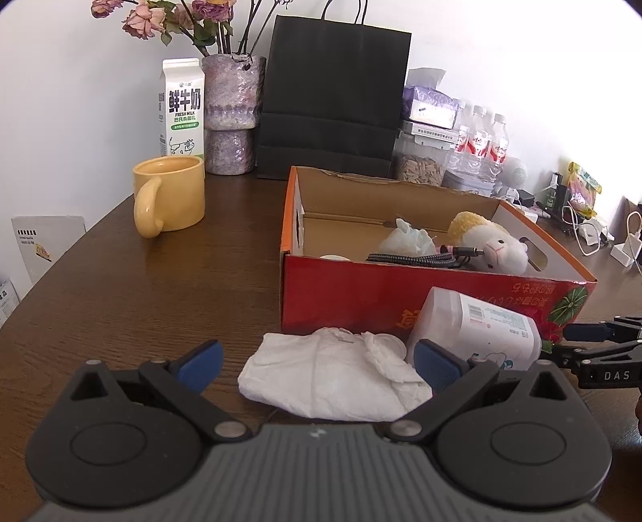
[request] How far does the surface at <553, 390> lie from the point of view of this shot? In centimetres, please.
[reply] 6.5 cm.
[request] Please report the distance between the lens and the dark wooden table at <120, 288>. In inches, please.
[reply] 9.4 in.
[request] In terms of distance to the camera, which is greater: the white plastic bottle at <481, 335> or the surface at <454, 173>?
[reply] The surface at <454, 173>.
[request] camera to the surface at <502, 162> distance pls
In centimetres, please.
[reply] 60.1 cm.
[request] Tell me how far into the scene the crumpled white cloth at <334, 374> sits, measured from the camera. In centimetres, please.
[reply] 16.5 cm.
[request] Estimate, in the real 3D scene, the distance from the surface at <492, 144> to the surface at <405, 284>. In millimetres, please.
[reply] 608 mm.
